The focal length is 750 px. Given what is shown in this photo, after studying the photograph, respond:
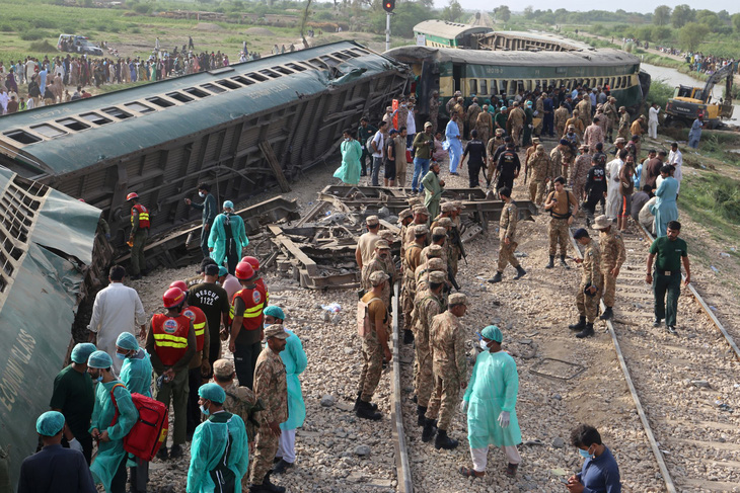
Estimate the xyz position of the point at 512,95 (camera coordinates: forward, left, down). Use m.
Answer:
(25.58, -4.85, -5.15)

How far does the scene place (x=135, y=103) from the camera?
14750mm

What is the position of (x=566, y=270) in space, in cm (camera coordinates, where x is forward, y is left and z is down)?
(1351, -353, 44)

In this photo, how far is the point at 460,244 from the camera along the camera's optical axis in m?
11.0

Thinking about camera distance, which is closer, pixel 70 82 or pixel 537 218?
pixel 537 218

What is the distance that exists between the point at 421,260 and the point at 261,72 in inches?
406

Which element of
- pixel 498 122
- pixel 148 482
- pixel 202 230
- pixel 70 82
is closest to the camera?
pixel 148 482

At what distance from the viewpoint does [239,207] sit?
55.2 ft

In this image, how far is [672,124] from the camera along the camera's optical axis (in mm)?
33281

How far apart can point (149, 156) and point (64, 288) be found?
213 inches

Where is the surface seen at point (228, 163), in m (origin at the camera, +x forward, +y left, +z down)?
(16.11, 3.03, -1.78)

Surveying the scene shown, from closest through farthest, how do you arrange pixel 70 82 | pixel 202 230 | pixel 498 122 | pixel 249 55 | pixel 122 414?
pixel 122 414
pixel 202 230
pixel 498 122
pixel 70 82
pixel 249 55

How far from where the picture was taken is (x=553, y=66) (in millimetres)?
27125

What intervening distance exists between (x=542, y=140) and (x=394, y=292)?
14745 mm

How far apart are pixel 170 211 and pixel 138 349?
8.99m

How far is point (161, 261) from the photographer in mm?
13344

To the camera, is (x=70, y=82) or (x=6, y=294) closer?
(x=6, y=294)

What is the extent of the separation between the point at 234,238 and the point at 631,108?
24.9 meters

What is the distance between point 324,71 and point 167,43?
141 feet

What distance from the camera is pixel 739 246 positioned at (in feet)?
57.8

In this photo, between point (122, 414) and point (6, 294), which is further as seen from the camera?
point (6, 294)

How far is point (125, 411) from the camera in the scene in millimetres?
5793

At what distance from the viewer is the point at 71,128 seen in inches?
520
